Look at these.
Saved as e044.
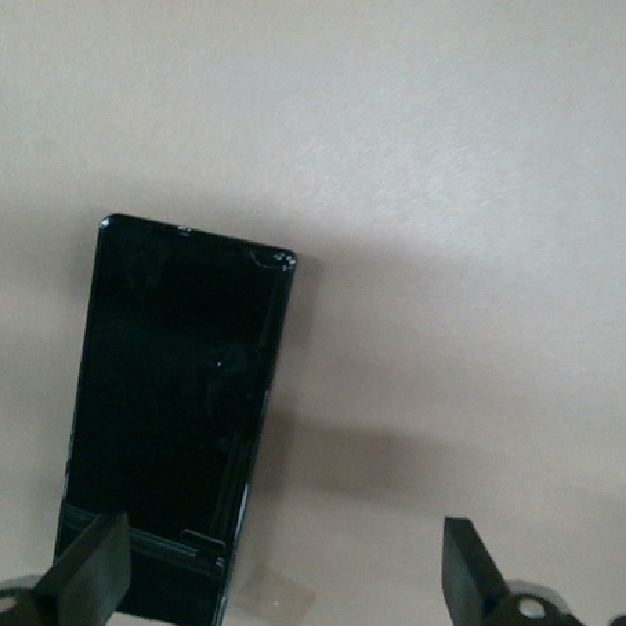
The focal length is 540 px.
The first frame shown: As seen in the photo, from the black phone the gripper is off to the right.
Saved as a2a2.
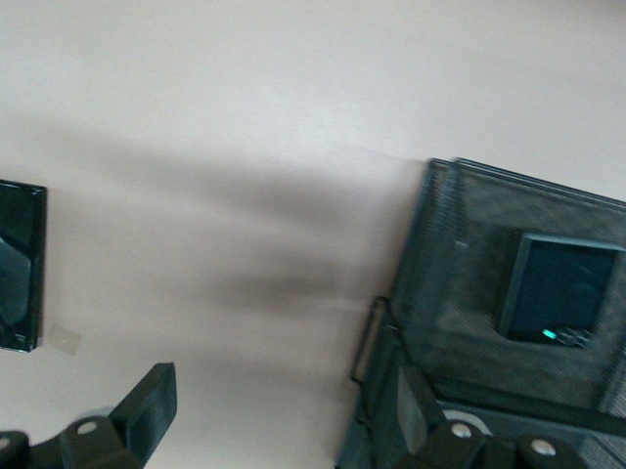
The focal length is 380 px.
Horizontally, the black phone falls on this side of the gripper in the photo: right
